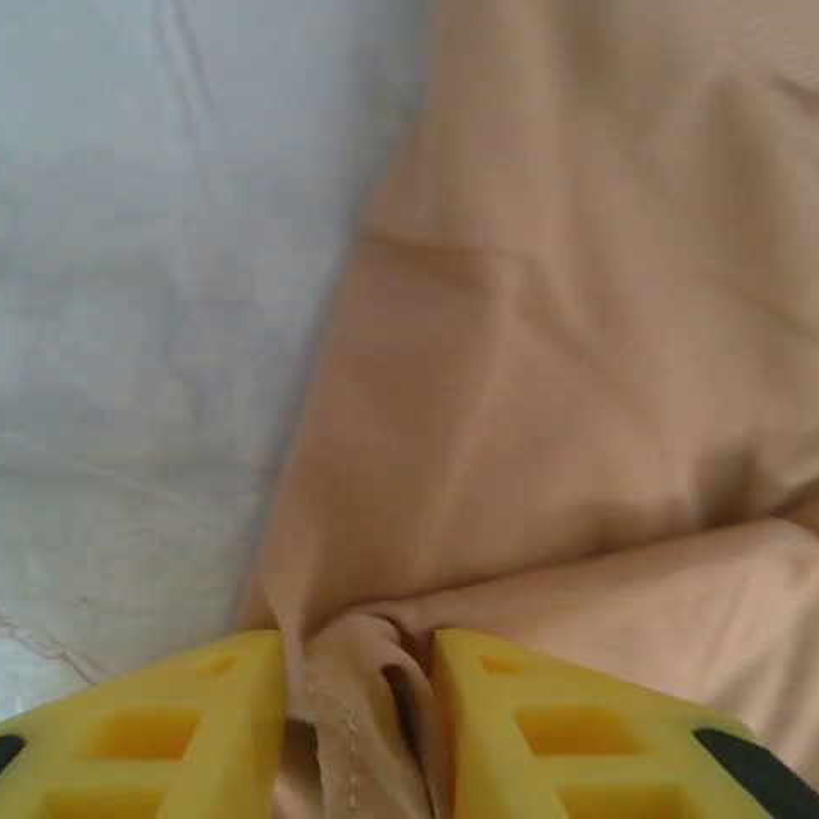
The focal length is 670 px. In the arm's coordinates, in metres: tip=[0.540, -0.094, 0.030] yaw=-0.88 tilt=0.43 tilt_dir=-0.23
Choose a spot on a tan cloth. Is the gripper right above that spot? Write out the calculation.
Tan cloth: pixel (601, 439)
Going straight down, the gripper lands at: (355, 665)
Gap right in the picture: about 0.039 m
Gap up in the picture: about 0.029 m
Picture right, in the arm's axes = (cos(yaw), sin(yaw)) = (cos(-0.88), sin(-0.88)) = (0.637, -0.771)
Picture up, in the arm's axes = (-sin(yaw), cos(yaw)) = (0.771, 0.637)
Move = gap right * picture right + gap up * picture up = 0.039 * (0.637, -0.771) + 0.029 * (0.771, 0.637) = (0.047, -0.012) m
New position = tip + move = (0.540, -0.094) + (0.047, -0.012) = (0.587, -0.106) m
Distance to move = sqrt(0.047^2 + (-0.012)^2) = 0.049 m
Lined up (within 0.02 m)? 0.049 >= 0.02, so no
